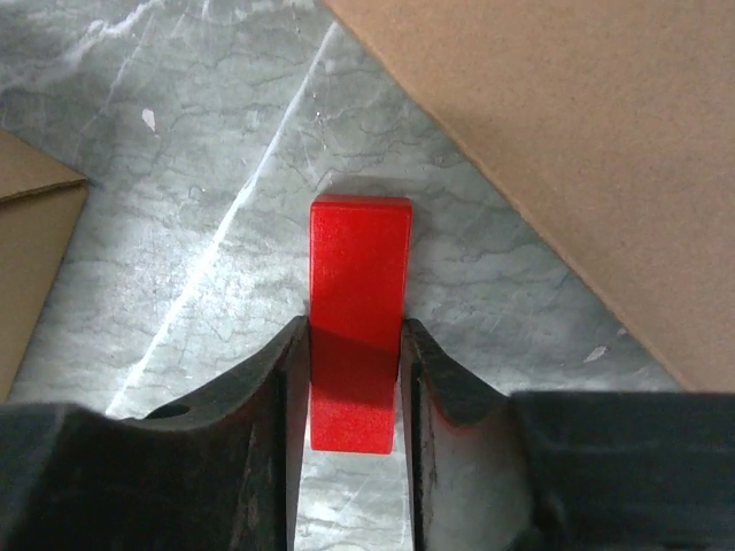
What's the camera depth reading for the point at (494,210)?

Roughly 13.8 centimeters

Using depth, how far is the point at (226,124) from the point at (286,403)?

Roughly 8.1 centimeters

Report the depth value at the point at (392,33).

Roughly 6.7 centimeters

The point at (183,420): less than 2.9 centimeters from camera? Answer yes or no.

No

